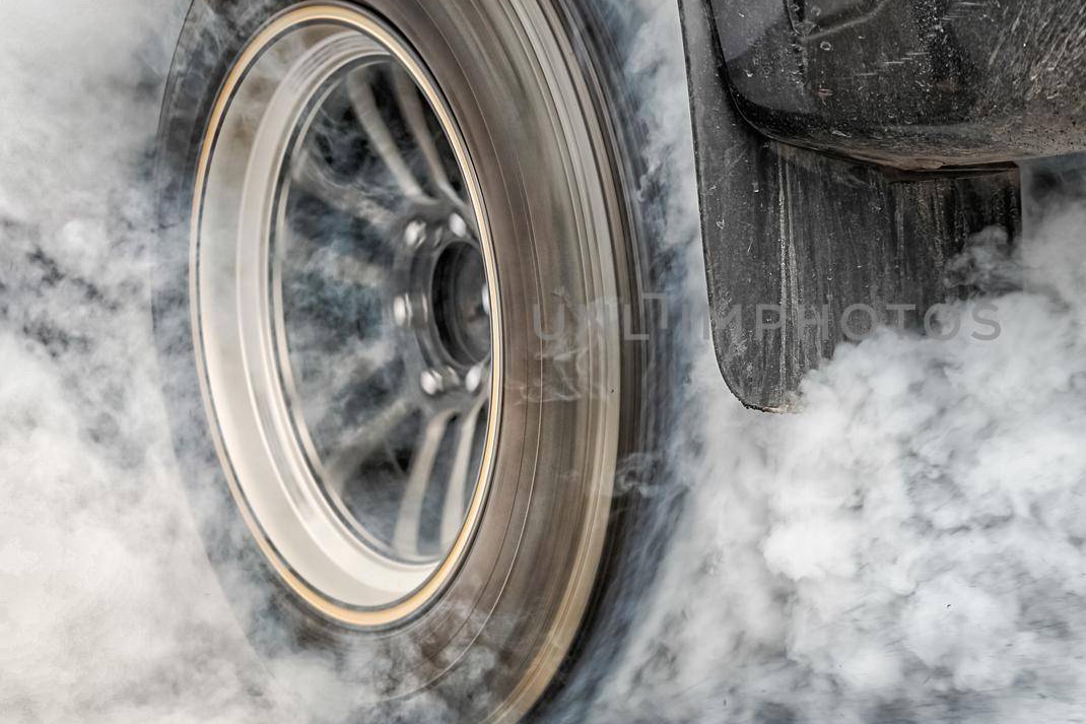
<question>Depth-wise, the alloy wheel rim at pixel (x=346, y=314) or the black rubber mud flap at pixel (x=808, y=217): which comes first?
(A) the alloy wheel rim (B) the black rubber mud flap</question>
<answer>B</answer>
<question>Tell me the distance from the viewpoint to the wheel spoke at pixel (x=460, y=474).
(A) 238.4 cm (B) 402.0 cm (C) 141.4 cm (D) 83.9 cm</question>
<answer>C</answer>
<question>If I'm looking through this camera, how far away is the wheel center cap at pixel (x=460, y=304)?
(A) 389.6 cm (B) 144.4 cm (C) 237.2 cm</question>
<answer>B</answer>
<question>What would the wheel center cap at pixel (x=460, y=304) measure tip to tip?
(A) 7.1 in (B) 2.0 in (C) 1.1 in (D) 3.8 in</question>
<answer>D</answer>
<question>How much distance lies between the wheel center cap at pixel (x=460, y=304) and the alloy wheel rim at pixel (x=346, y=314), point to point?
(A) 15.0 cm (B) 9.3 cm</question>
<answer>B</answer>
